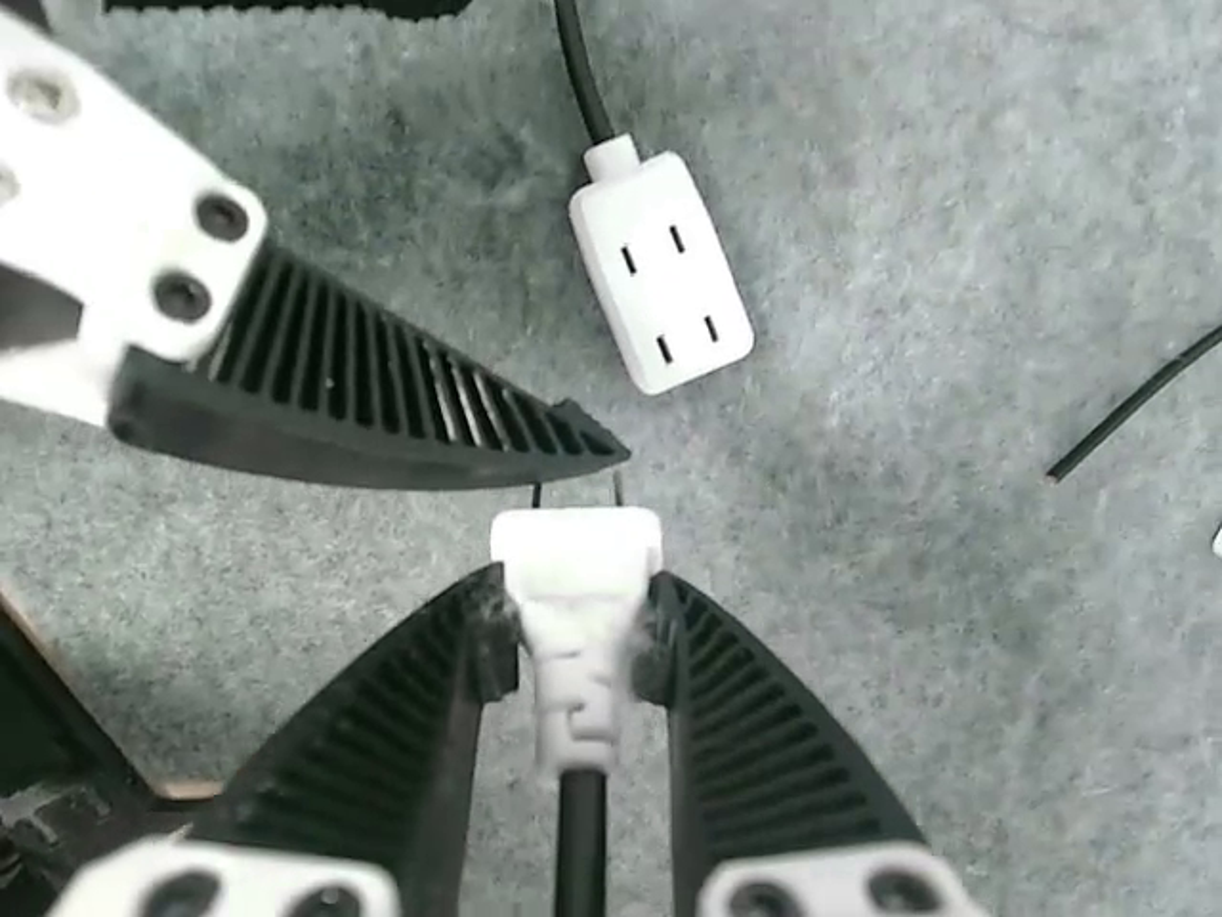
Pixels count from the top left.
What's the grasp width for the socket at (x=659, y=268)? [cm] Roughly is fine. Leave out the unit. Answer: 3
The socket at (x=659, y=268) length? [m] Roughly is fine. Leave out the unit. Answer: 0.06
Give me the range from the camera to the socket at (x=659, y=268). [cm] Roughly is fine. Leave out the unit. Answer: 20
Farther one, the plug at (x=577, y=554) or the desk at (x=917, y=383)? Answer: desk
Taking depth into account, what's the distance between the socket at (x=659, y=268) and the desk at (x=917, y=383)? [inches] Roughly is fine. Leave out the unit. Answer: 3
